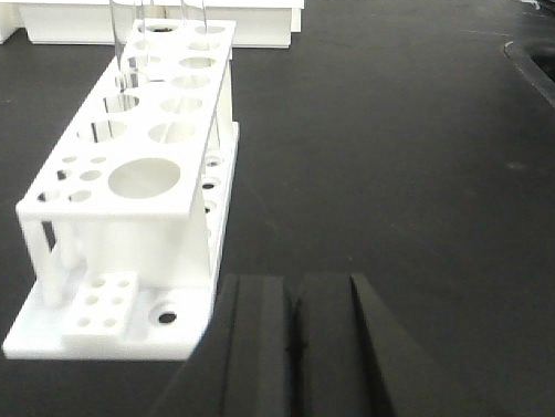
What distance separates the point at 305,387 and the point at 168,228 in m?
0.208

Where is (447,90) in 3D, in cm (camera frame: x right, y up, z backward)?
(16.8, 11.7, -53.0)

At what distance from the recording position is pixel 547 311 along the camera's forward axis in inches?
12.14

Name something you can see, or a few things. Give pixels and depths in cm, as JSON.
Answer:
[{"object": "rack", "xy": [132, 187], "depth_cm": 25.3}]

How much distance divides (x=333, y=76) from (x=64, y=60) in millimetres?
284

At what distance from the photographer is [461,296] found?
31.7 cm

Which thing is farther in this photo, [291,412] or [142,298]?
[142,298]

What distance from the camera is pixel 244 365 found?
0.085m

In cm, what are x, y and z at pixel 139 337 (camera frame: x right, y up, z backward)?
(-6.9, -6.5, -28.4)

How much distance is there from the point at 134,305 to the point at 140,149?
87 mm

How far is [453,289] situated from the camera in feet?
1.054

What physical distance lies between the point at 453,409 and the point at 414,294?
0.835 feet

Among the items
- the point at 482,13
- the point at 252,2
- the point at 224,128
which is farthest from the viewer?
the point at 482,13

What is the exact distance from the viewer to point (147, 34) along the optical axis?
1.223ft

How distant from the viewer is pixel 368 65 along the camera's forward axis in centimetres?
57.7

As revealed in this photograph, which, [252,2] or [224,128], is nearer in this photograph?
[224,128]

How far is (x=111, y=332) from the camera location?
27.9cm

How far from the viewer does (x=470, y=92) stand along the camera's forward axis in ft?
1.732
